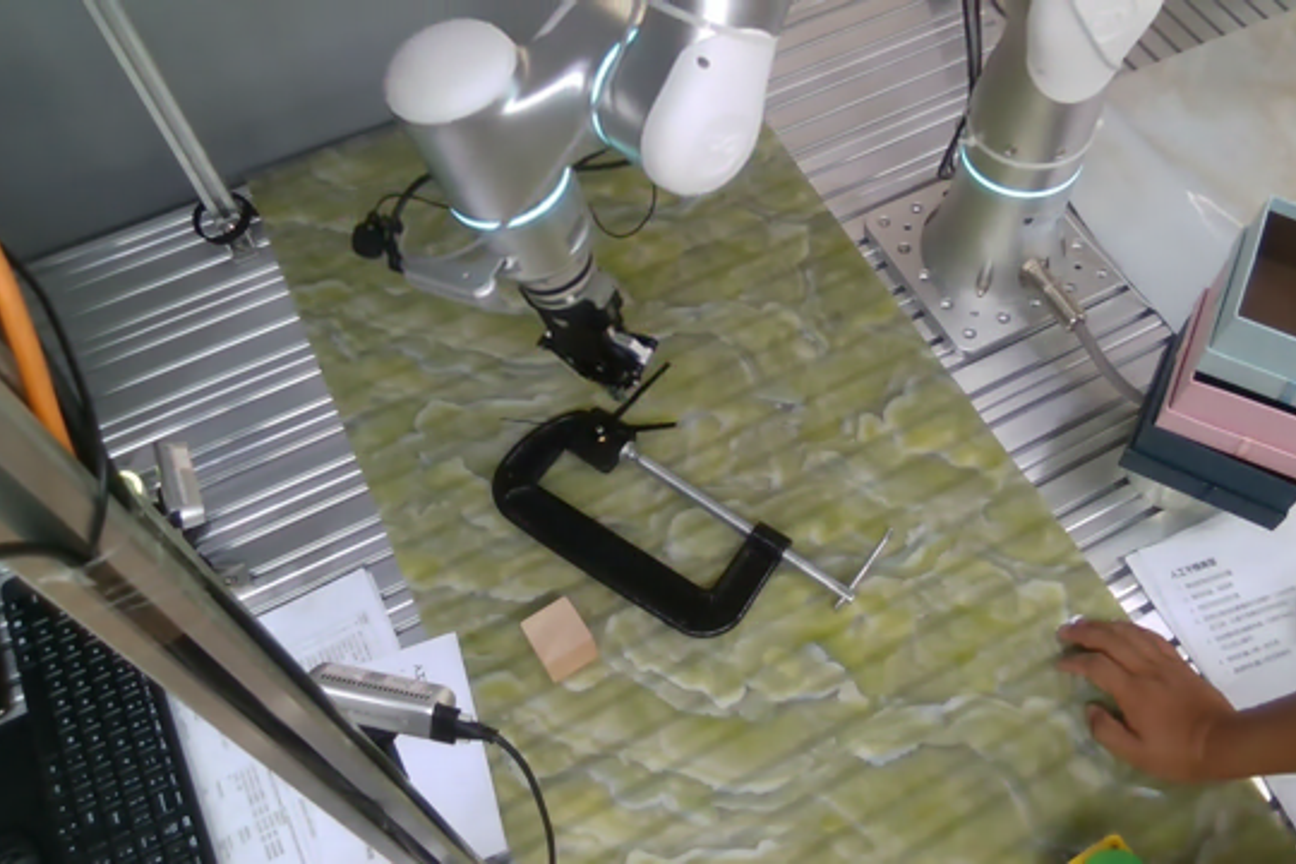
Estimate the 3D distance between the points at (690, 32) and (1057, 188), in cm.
52.1
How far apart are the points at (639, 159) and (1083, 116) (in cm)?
47.8
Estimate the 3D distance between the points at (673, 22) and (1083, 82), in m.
0.436
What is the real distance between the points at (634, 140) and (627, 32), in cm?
8.0
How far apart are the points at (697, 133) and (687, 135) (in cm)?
0.7
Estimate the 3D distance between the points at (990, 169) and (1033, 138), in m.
0.066
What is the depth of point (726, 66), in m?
0.741
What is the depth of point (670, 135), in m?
0.751
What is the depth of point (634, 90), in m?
0.761
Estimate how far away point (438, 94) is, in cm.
74.1
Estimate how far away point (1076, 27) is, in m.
0.928
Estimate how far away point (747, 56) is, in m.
0.746
